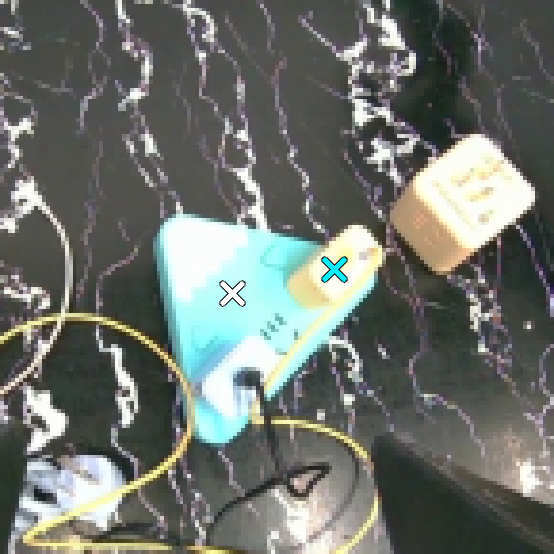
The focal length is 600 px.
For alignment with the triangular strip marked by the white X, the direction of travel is right.
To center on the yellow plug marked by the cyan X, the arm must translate right.
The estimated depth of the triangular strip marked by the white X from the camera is three hundred forty-six millimetres.
